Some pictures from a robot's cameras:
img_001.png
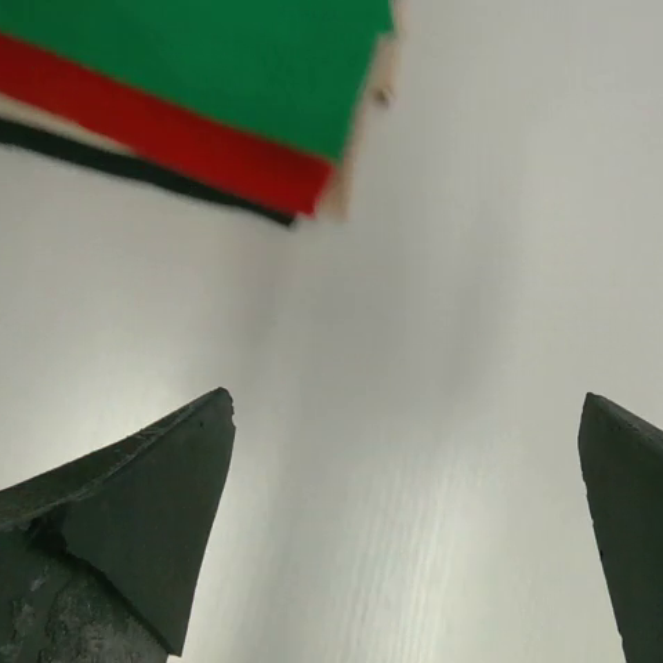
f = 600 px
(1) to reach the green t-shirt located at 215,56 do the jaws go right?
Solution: No
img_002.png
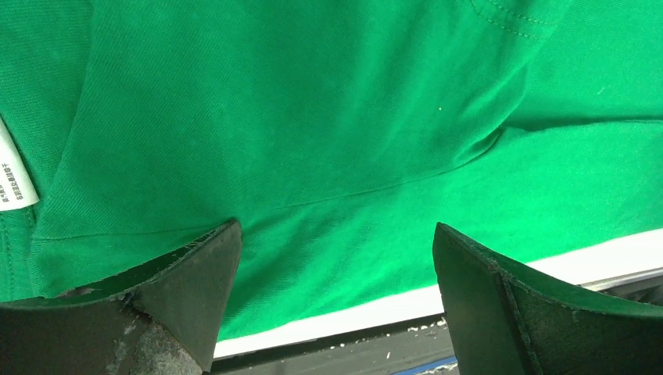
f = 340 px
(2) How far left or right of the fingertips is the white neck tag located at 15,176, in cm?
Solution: 10.1 cm to the left
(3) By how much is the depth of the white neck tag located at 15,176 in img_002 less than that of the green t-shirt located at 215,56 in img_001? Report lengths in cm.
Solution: 14.1 cm
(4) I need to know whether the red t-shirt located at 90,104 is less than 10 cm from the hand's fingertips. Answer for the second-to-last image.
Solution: No
